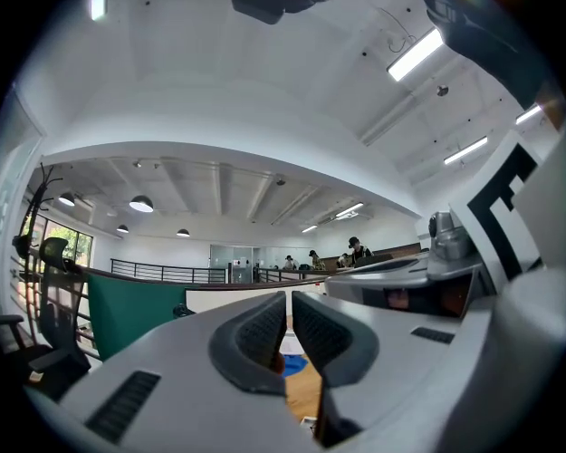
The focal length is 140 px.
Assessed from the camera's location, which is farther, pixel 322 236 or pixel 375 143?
pixel 322 236

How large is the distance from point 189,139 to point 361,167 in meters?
2.385

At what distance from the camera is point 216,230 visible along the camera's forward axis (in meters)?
5.398

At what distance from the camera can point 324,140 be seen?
5.697 ft

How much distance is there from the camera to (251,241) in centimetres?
578.2

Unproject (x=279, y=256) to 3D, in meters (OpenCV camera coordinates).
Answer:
(-0.147, 1.217, 5.352)

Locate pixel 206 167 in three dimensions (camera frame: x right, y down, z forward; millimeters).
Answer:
(-1992, -1534, 3094)

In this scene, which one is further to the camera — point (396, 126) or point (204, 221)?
point (204, 221)

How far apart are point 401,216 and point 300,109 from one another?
436.3cm

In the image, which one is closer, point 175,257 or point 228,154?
point 228,154

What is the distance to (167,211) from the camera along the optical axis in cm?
474.4

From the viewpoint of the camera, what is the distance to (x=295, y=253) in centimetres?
547.0

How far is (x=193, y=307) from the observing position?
653mm

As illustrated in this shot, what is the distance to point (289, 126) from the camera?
1517 millimetres

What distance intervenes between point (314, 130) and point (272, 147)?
0.920 metres

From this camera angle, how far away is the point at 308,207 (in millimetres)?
5149

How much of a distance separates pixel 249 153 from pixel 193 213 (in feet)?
17.360

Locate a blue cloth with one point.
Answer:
(292,364)
